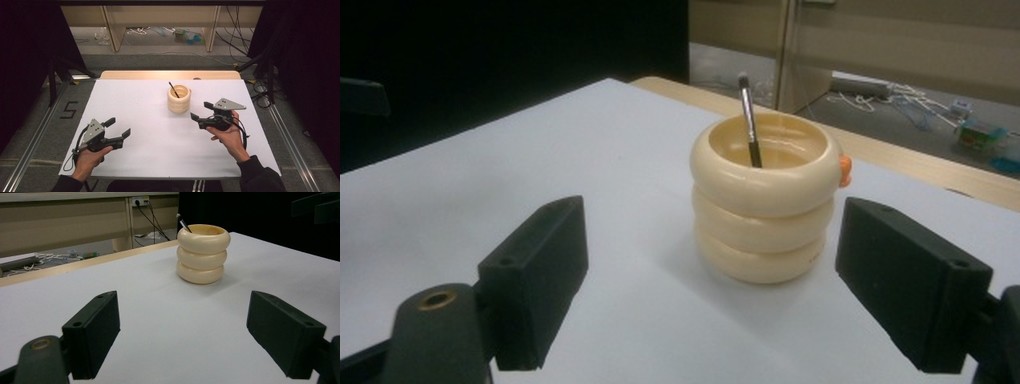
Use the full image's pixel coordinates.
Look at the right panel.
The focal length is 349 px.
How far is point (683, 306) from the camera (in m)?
0.246
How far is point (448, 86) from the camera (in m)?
0.744
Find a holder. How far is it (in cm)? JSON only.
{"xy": [766, 210], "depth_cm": 20.7}
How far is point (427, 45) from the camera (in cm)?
69.3
